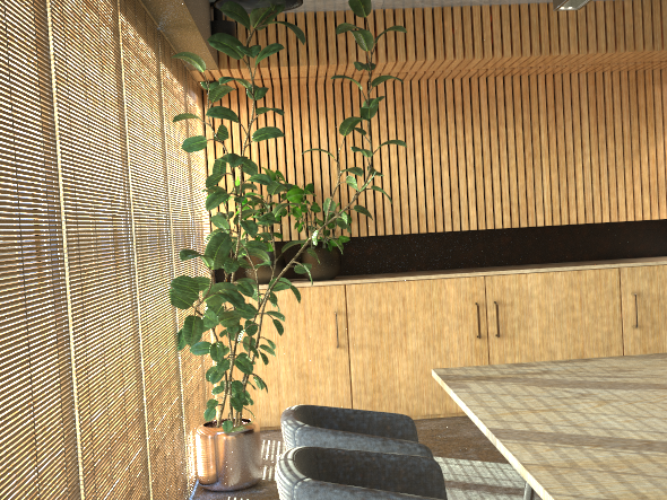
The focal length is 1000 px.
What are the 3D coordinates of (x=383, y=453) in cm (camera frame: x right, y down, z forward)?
(19, 79, 386)

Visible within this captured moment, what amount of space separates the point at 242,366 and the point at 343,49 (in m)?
2.93

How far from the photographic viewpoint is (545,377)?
4.99m

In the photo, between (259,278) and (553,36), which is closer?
(553,36)

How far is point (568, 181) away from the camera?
941 cm

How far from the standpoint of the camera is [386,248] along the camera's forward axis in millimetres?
9565

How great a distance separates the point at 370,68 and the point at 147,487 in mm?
3156

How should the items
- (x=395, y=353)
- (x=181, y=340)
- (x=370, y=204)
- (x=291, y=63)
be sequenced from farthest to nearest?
(x=370, y=204)
(x=395, y=353)
(x=291, y=63)
(x=181, y=340)

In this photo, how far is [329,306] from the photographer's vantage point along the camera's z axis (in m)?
8.74

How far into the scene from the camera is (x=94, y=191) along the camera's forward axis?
4.11 meters

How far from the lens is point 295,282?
8864 millimetres

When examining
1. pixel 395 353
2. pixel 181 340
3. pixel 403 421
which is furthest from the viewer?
pixel 395 353

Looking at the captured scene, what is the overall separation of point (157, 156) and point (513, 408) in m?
2.83

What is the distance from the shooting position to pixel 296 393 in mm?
8757

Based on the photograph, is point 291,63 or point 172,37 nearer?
point 172,37

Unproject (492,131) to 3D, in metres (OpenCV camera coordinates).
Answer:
(1.49, -1.12, 9.37)

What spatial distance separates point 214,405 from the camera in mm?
7002

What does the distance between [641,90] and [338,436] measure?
6.43m

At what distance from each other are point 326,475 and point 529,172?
20.0 feet

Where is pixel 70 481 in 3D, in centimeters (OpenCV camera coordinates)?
(-88, 78, 341)

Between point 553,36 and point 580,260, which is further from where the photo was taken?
point 580,260

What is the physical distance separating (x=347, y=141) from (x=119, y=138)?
4708 mm

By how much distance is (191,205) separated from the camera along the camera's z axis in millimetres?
7772
